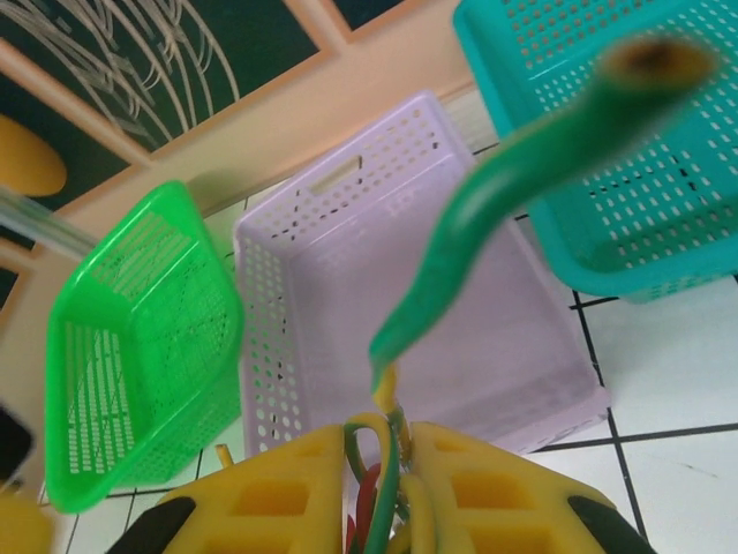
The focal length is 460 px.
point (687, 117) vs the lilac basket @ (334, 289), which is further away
The lilac basket @ (334, 289).
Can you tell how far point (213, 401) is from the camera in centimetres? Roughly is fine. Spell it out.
Forty-one centimetres.
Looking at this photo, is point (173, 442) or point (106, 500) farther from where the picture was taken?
Point (106, 500).
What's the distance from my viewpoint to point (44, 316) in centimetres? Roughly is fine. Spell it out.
Seventy-five centimetres.
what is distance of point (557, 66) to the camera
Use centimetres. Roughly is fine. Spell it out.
Forty-seven centimetres.
